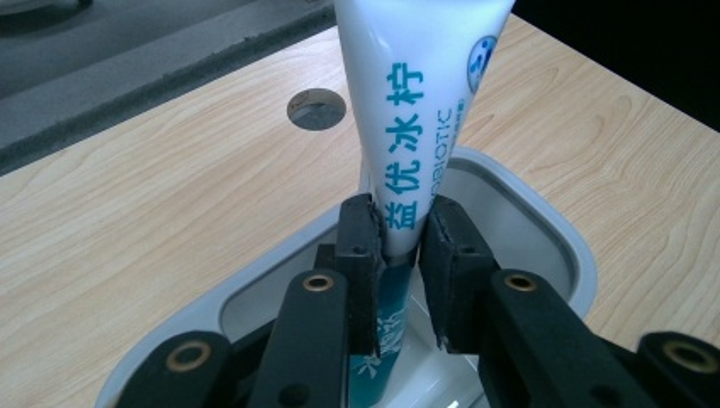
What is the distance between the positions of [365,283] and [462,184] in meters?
0.086

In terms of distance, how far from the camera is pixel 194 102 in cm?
30.9

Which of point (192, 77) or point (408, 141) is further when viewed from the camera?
point (192, 77)

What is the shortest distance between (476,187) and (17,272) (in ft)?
0.911

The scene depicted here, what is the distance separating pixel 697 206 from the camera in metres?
0.266

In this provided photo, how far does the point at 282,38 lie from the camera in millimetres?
1295

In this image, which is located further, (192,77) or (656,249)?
(192,77)

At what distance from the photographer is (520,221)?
0.139 m

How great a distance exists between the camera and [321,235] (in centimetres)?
11.2

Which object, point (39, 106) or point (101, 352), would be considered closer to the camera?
point (101, 352)

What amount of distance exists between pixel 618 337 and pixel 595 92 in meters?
0.218

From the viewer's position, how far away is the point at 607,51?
1.068m

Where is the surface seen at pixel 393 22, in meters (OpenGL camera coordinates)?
(0.006, 0.032, -0.065)

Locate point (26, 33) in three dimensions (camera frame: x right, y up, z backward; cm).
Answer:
(-115.6, 59.2, -127.0)

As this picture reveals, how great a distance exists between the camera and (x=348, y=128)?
0.298 meters

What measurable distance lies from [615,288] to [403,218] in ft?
0.706

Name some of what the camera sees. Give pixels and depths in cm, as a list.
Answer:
- white oval container (542,213): 13.0 cm
- white toothpaste tube (416,111): 7.3 cm

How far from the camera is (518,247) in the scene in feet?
0.470
